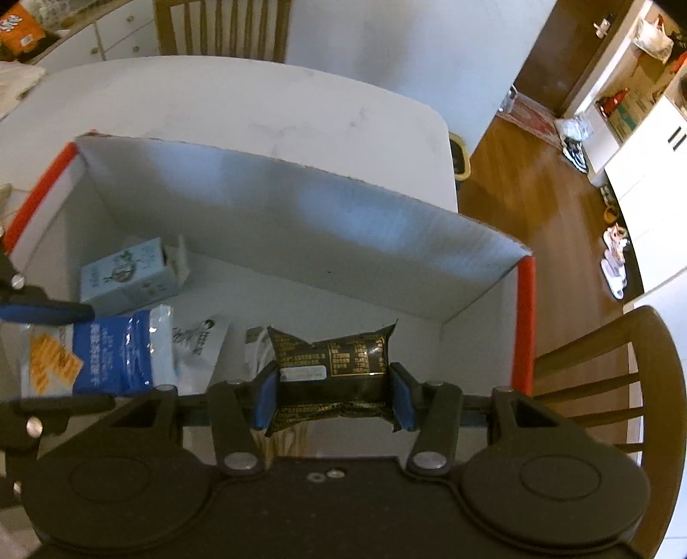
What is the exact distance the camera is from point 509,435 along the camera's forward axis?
0.062 m

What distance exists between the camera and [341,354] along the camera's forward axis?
0.413 feet

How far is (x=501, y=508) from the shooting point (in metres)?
0.040

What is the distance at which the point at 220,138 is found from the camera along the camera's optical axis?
0.901ft

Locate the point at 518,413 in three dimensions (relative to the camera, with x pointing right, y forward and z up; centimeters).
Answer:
(5.0, 7.7, -3.3)

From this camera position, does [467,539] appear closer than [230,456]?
Yes

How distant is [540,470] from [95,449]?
0.093 meters

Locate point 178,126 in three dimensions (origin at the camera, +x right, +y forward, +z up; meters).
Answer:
(-0.175, 0.269, 0.178)

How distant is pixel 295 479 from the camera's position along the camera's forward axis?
0.052 m

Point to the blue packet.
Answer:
[116, 353]

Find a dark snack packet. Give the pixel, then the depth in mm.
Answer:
(333, 366), 124 mm

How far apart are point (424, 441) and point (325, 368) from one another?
2.51 inches

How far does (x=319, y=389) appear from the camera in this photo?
0.121 meters

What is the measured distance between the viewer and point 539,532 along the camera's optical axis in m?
0.033

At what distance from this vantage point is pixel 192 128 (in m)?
0.272

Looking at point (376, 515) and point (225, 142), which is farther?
point (225, 142)

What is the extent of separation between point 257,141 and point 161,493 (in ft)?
1.023

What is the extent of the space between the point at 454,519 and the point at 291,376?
0.090 m

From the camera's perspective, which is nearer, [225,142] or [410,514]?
[410,514]
